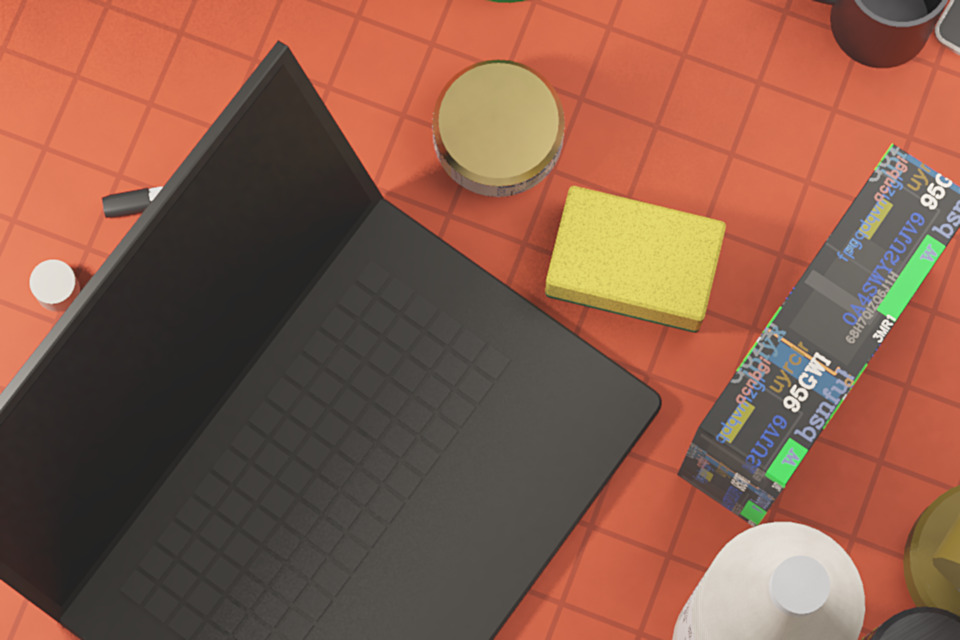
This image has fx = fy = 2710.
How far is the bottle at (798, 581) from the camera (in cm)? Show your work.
Actual size ~ 8.6 cm
Opposite edges: (701, 581), (860, 581)
Apparent size = 860 - 701 = 159 px
Depth = focal length * actual size / apparent size = 2710 * 8.6 / 159 = 146.6 cm
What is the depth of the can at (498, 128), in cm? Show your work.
Actual size ~ 8.9 cm
Opposite edges: (498, 59), (498, 196)
Apparent size = 196 - 59 = 137 px
Depth = focal length * actual size / apparent size = 2710 * 8.9 / 137 = 176.1 cm
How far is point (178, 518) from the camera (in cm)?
170.2
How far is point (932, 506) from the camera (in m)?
1.68
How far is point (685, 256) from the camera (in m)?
1.71
